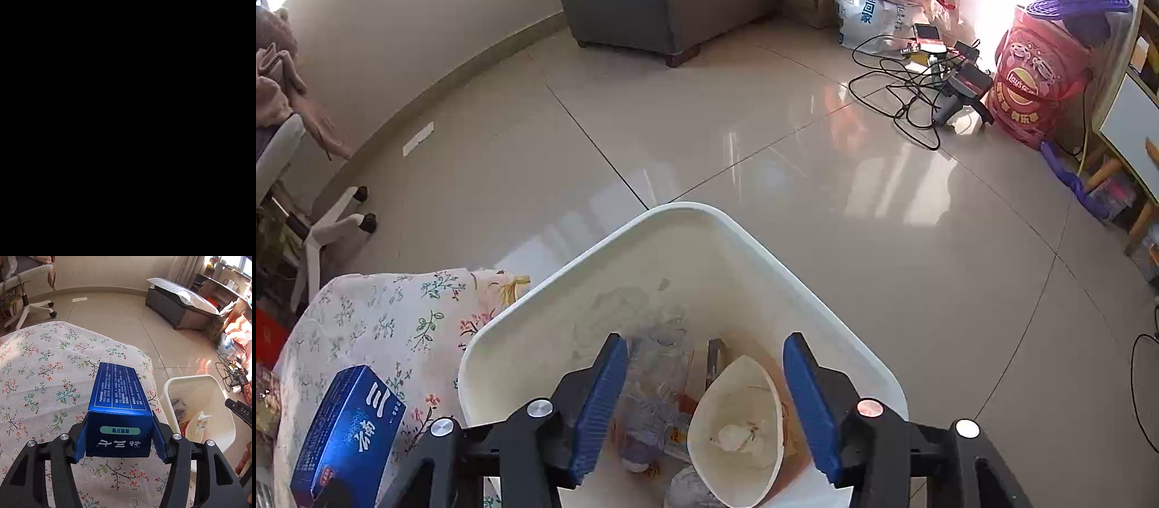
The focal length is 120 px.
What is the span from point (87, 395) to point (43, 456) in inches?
5.65

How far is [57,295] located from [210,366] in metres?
1.886

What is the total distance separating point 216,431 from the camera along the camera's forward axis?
278 mm

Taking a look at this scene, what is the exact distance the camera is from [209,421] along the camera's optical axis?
316mm

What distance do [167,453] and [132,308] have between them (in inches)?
49.13

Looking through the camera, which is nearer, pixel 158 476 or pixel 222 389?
pixel 158 476

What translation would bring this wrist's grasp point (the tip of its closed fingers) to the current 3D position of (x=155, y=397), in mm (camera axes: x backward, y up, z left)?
(-80, 10, -58)

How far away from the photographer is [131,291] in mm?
1298

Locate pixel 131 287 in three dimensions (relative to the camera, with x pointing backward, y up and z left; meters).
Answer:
(-1.258, 1.293, -0.091)

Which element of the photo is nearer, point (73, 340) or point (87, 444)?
point (87, 444)

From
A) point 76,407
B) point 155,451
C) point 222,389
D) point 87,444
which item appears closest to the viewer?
point 87,444

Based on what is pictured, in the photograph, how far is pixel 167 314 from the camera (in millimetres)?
948

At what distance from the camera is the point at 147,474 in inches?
5.49

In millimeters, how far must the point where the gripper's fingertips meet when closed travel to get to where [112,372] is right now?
59

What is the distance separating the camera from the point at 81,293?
115.8cm

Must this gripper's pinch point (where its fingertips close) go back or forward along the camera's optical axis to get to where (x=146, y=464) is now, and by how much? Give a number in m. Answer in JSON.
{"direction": "forward", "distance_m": 0.020}

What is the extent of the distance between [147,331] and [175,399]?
0.630 metres

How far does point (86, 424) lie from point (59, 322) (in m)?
0.374

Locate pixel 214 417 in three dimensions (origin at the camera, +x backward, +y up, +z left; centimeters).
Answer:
(-29.5, -11.3, -28.7)

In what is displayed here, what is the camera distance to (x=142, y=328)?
83.2 cm

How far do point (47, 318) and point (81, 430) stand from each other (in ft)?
3.577

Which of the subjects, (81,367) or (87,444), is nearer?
(87,444)

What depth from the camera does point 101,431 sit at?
0.287 feet

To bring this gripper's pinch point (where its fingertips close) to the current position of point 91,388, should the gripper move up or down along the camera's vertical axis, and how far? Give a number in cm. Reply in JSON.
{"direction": "up", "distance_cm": 2.6}

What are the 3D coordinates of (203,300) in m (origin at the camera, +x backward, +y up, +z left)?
(-0.706, 0.730, -0.695)

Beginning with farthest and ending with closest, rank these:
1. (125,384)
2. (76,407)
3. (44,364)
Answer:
(44,364)
(76,407)
(125,384)

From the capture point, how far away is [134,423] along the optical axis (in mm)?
92
